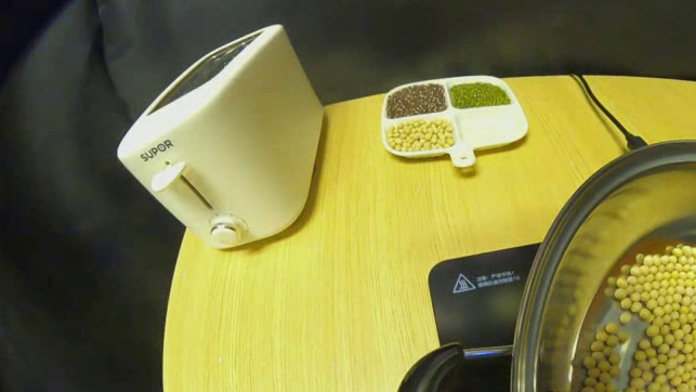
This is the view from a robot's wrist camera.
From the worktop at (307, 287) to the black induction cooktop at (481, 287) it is 13.7 cm.
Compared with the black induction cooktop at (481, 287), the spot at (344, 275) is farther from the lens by 8.2 cm.
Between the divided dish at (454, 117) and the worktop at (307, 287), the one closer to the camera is the worktop.
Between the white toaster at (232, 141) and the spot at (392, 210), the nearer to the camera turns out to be the white toaster at (232, 141).
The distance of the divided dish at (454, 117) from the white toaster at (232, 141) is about 22.7 cm.
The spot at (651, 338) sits 10.9 cm from the camera.
